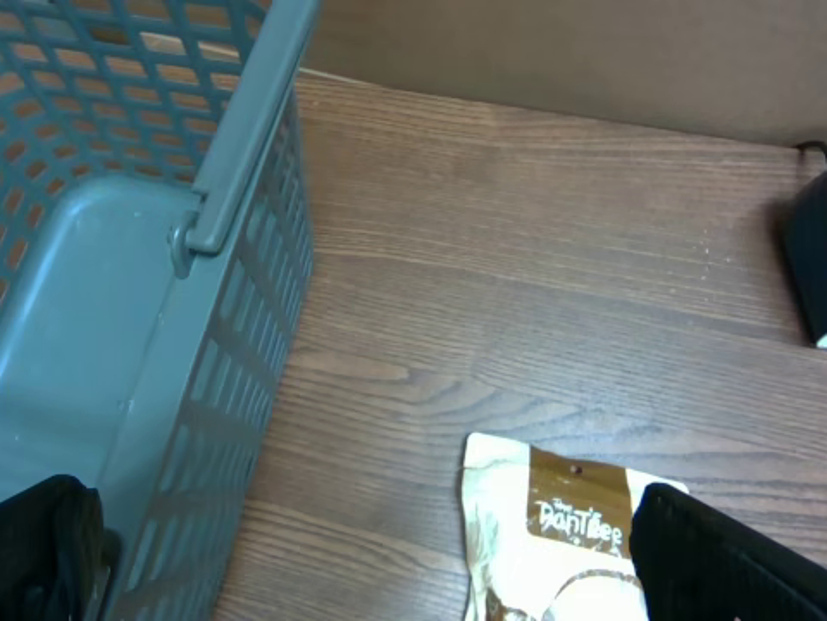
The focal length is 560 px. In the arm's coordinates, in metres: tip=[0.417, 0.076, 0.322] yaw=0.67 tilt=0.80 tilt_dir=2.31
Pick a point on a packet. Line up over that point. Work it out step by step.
Packet: at (548, 502)
Going straight down, the gripper lands at: (388, 510)
Error right in the image ≈ 0.107 m
Error up in the image ≈ 0.006 m
Image right, in the arm's axes = (cos(yaw), sin(yaw)) = (cos(0.67), sin(0.67)) = (0.784, 0.621)
Image up, in the arm's axes = (-sin(yaw), cos(yaw)) = (-0.621, 0.784)
Move = error right × image right + error up × image up = 0.107 × (0.784, 0.621) + 0.006 × (-0.621, 0.784) = (0.080, 0.071) m
New position = tip + move = (0.417, 0.076) + (0.080, 0.071) = (0.497, 0.147) m
Length of the move = √(0.080² + 0.071²) = 0.107 m
Lined up already (within 0.02 m)? 0.107 ≥ 0.02, so no
